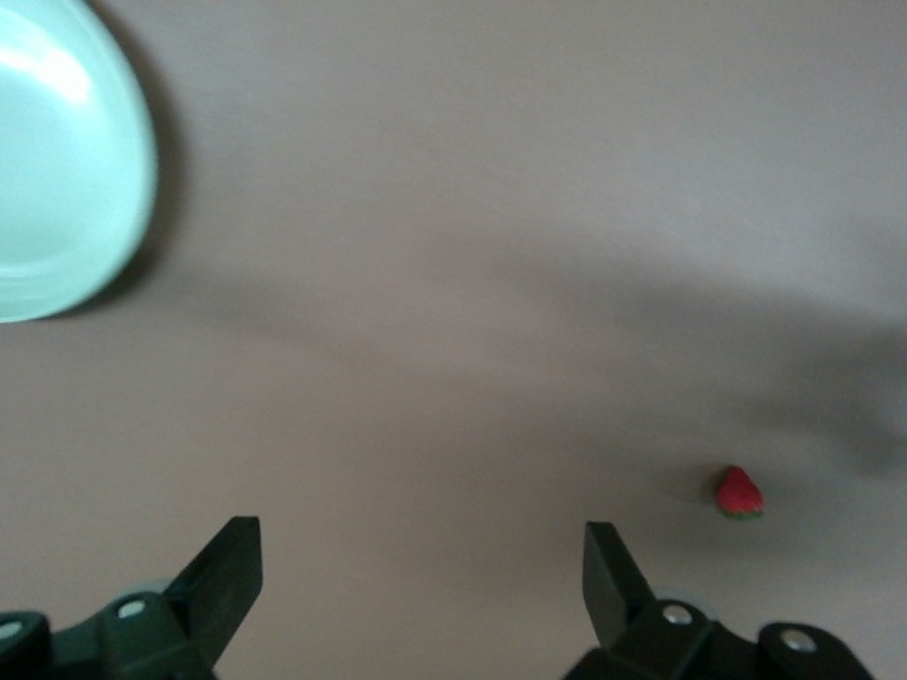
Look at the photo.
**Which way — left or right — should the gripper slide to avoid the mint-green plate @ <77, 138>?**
Right.

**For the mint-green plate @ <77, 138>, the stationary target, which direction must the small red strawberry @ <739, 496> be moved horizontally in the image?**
Left.

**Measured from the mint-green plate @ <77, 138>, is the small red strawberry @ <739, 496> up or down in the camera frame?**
Down.

